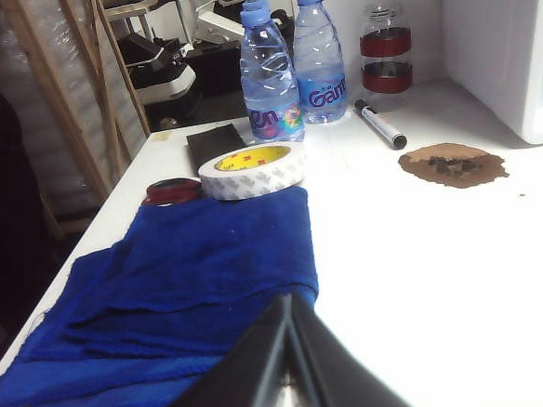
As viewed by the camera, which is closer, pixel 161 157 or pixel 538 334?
pixel 538 334

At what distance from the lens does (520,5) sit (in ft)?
1.297

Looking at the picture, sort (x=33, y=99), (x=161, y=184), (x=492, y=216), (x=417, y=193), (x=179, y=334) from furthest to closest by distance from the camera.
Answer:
(x=33, y=99)
(x=161, y=184)
(x=417, y=193)
(x=492, y=216)
(x=179, y=334)

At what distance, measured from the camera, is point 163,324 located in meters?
0.323

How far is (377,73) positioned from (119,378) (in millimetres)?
479

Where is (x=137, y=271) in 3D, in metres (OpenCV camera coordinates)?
(-0.115, 0.059, 0.369)

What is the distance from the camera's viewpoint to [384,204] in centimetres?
39.9

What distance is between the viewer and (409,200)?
1.298 ft

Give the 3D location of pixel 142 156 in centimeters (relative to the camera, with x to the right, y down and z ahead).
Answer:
(-18.7, -6.8, 62.2)

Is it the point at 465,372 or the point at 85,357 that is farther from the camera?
the point at 85,357

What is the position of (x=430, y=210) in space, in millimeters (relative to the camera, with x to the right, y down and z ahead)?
(144, 6, 377)

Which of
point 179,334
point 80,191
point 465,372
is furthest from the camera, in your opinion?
point 80,191

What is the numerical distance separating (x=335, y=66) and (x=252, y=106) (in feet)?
0.417

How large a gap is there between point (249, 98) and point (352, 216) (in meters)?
0.211

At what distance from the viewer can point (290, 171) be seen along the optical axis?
424 millimetres

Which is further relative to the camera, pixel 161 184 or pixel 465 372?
pixel 161 184

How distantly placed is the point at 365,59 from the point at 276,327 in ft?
1.879

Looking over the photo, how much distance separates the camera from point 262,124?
52.3 cm

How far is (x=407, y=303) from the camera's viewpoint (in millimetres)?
298

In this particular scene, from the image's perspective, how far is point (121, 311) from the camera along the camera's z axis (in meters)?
0.342

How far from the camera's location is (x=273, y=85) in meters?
0.497

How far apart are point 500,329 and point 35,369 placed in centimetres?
34.1

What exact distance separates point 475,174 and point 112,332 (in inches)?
13.97
